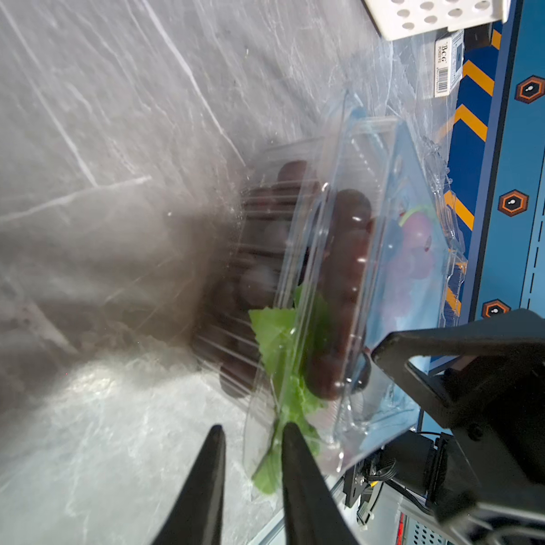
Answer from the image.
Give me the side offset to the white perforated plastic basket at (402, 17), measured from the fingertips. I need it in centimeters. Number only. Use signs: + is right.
10.8
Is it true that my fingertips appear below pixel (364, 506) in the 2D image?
no
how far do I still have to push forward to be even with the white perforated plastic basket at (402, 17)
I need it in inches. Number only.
8.4
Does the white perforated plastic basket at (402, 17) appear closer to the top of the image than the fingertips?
yes
